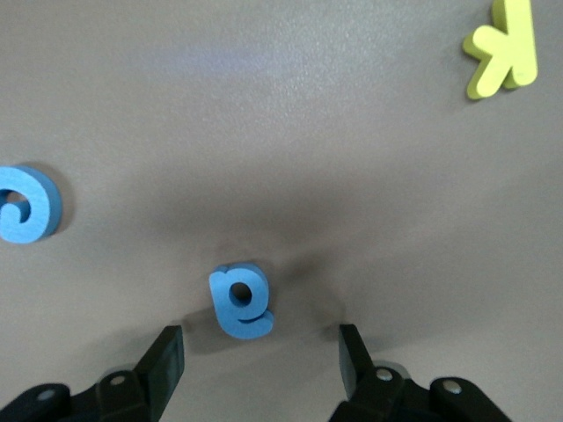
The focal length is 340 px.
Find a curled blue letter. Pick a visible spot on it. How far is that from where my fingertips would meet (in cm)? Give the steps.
Where the fingertips would meet: at (261, 336), depth ~ 16.4 cm
Curled blue letter: at (28, 220), depth ~ 13.5 cm
Ahead = object depth - fingertip depth = 13.5 - 16.4 = -2.9 cm
Right of the fingertips ~ -9.1 cm
Down from the fingertips ~ -5.7 cm
Distance = sqrt(ahead**2 + right**2 + down**2) = sqrt((-2.9)**2 + (-9.1)**2 + (-5.7)**2) = 11.1 cm
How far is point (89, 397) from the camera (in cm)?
10.8
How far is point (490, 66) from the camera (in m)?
0.120
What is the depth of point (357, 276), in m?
0.146
